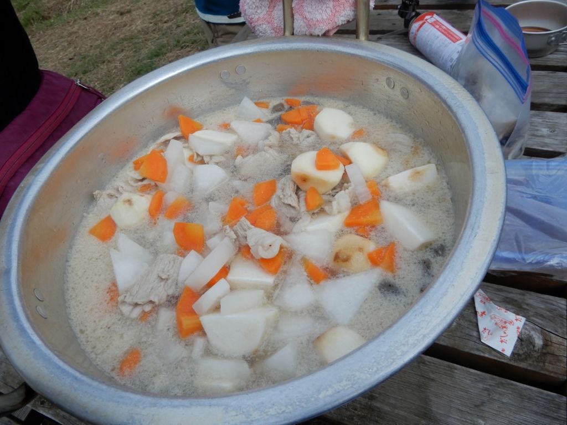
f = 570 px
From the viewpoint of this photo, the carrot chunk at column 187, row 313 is 532 millimeters away.
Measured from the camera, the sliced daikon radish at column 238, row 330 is 505 millimeters away.
